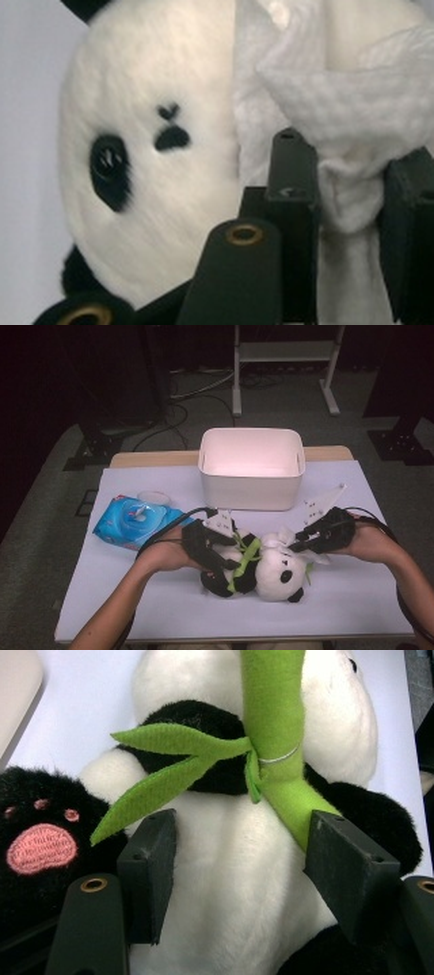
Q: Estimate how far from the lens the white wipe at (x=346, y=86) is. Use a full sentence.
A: Seen from the camera, the white wipe at (x=346, y=86) lies at a depth of 8.2 cm.
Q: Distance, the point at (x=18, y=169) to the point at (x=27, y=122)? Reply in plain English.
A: Straight-line distance, the point at (x=18, y=169) to the point at (x=27, y=122): 2.3 cm.
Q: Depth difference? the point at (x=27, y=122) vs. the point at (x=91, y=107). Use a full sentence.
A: The difference in camera distance, the point at (x=27, y=122) minus the point at (x=91, y=107), is 10.7 cm.
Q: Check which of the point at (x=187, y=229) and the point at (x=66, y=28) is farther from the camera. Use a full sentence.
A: Comparing the point at (x=187, y=229) with the point at (x=66, y=28), the object at greater depth is the point at (x=66, y=28).
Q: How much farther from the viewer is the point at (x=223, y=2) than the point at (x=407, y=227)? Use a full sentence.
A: In this image, the point at (x=223, y=2) is behind the point at (x=407, y=227) by roughly 2.2 cm.
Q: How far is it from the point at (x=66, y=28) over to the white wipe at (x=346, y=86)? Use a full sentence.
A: The white wipe at (x=346, y=86) lies at a distance from the point at (x=66, y=28) of about 20.6 cm.
